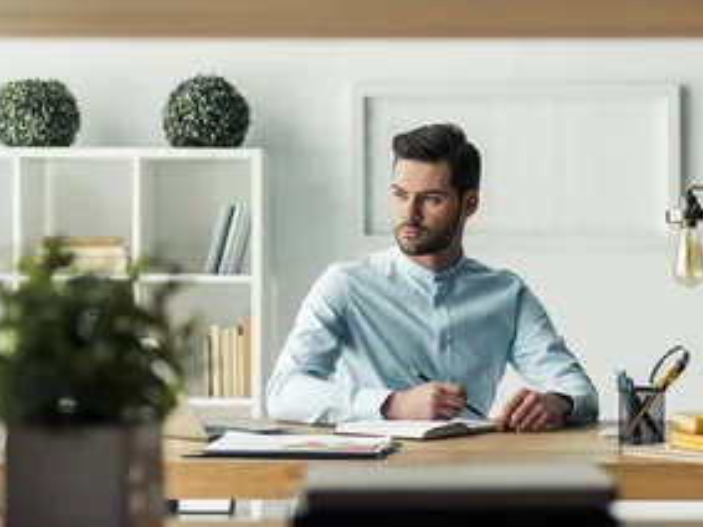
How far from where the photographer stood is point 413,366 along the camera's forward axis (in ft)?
14.5

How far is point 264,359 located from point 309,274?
35 cm

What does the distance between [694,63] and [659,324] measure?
90cm

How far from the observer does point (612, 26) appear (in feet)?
4.62

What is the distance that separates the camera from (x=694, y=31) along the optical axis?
56.0 inches

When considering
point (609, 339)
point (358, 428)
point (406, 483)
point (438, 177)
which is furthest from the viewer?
point (609, 339)

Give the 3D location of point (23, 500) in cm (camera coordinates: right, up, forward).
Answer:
(-23, -17, 122)

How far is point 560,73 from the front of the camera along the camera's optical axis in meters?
5.77

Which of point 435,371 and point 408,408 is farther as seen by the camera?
point 435,371

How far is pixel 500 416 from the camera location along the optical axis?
3.44 meters

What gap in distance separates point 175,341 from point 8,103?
446cm

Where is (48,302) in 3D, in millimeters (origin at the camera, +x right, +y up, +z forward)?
(-221, -28, 1255)

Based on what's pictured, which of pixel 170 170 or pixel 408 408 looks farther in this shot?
pixel 170 170

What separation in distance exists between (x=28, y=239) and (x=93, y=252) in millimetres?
272

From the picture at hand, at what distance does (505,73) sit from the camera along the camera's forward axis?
5.78 metres

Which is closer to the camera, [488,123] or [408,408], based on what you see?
[408,408]

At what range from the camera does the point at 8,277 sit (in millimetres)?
5655

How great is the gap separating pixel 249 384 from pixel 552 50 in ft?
4.98

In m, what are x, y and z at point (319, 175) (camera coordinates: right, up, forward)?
(-0.11, 0.30, 5.86)

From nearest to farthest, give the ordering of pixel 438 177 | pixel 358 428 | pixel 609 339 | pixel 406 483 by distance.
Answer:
pixel 406 483
pixel 358 428
pixel 438 177
pixel 609 339

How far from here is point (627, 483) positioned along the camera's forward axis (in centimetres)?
288

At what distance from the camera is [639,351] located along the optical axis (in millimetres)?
5782

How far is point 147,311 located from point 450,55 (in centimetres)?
460
